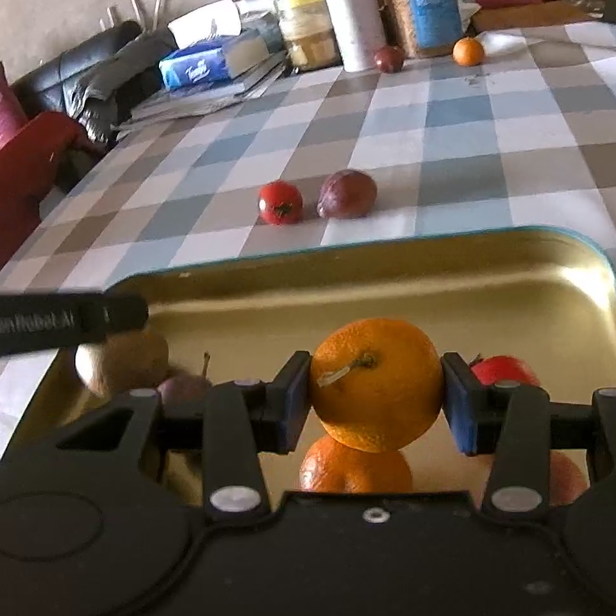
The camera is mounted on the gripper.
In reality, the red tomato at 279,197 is 3.2 cm wide.
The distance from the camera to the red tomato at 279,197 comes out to 33.2 cm.
